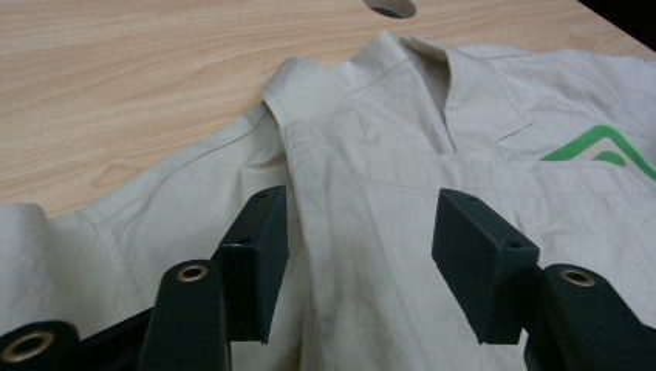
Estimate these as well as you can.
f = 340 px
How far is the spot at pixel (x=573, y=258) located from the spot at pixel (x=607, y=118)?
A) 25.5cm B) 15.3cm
B

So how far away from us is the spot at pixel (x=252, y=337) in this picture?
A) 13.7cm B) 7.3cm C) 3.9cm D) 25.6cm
B

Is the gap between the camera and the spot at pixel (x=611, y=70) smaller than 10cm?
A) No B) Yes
A

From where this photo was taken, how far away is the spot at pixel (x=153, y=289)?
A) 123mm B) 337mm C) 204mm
A

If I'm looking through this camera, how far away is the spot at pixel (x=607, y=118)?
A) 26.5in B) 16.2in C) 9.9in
C

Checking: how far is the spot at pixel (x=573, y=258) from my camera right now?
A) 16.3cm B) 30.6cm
A

